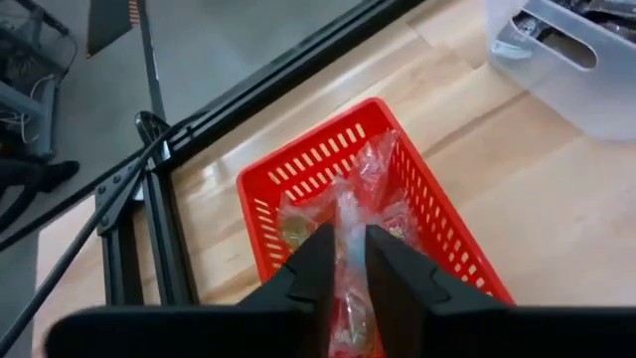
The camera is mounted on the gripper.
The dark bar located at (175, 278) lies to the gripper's left.
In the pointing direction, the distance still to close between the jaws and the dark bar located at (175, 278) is 12 cm.
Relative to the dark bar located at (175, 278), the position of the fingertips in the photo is higher.
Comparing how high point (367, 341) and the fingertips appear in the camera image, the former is lower.
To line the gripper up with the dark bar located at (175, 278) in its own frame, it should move 13 cm left and 11 cm down.
